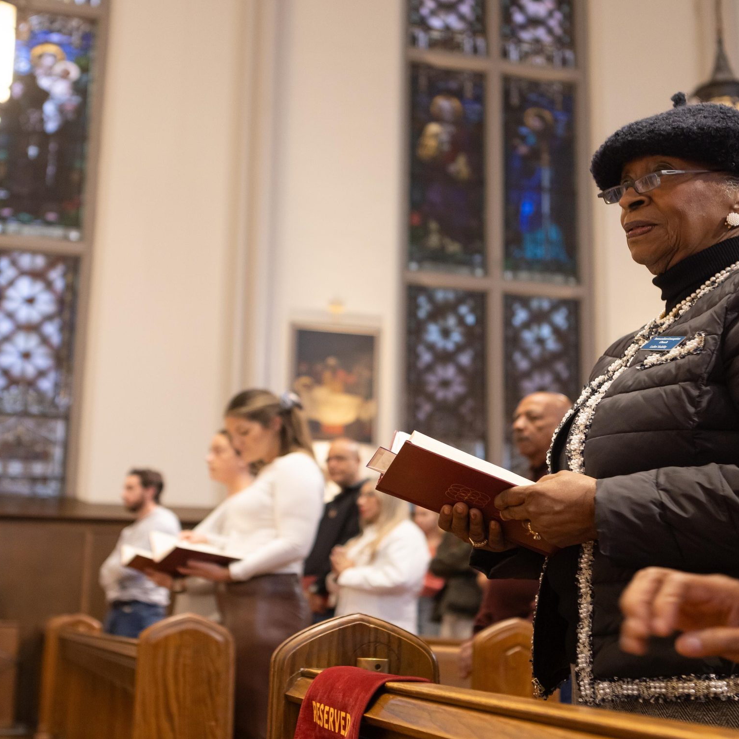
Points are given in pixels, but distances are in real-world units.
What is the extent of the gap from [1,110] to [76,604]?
3754 millimetres

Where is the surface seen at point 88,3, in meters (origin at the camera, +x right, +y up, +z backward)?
(-2.44, 3.18, -8.85)

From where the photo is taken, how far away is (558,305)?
941 centimetres

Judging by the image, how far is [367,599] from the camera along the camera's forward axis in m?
4.28

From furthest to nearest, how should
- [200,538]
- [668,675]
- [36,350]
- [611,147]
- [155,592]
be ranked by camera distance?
[36,350]
[155,592]
[200,538]
[611,147]
[668,675]

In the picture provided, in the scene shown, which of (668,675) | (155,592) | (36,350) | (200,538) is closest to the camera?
(668,675)

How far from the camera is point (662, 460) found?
5.16 feet

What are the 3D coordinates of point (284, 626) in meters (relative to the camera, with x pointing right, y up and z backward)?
(-0.28, -0.83, -3.31)

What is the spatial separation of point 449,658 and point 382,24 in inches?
259

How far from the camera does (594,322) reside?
9361 millimetres

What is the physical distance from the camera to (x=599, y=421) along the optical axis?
1.68 m

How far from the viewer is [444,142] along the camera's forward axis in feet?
31.0

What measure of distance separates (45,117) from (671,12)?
588cm

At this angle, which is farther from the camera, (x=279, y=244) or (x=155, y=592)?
(x=279, y=244)

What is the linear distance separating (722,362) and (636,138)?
423 mm

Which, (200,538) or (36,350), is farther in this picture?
(36,350)

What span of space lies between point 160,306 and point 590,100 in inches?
179

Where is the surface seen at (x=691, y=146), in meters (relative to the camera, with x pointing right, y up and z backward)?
(0.53, 0.37, -1.68)

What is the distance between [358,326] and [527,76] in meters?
3.21

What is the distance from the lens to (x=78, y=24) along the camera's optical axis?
349 inches

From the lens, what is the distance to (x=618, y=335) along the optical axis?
903cm

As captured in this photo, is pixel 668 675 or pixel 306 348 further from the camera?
pixel 306 348

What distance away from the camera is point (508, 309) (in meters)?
9.33
